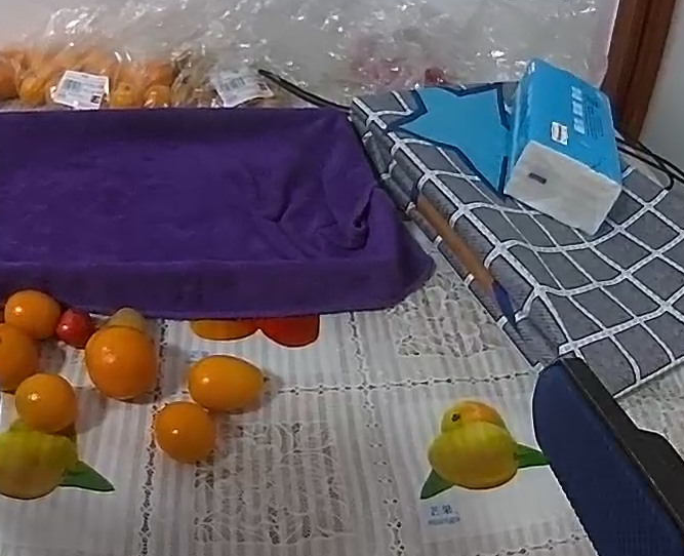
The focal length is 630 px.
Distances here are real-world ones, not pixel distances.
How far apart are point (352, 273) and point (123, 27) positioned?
0.39 m

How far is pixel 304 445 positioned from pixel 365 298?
113 mm

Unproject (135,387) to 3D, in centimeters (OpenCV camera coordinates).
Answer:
(-11.2, 6.3, 33.5)

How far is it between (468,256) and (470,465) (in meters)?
0.15

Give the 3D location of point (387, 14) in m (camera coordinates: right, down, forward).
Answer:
(0.052, -0.274, 0.625)

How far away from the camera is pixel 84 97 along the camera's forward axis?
559 millimetres

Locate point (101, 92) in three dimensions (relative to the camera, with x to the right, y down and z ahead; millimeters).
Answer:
(-232, -176, 559)

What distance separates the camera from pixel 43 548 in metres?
0.27

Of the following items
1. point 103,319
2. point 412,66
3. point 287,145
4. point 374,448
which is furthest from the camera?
point 412,66

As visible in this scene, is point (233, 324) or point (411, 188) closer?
point (233, 324)

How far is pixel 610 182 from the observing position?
456 mm

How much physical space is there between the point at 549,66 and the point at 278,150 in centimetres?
26.5

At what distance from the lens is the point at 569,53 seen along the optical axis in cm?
68.6

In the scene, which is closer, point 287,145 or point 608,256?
point 608,256

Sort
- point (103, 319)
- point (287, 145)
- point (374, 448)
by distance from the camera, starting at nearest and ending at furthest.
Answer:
point (374, 448) < point (103, 319) < point (287, 145)

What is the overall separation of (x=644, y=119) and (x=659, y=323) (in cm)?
44.6

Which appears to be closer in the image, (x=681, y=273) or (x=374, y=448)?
(x=374, y=448)

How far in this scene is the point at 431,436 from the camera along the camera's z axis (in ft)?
1.17

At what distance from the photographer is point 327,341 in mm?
403

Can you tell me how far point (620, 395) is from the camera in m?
0.36

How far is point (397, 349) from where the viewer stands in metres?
0.40

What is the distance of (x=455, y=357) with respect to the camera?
1.318ft

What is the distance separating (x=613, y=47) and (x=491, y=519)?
2.100 feet
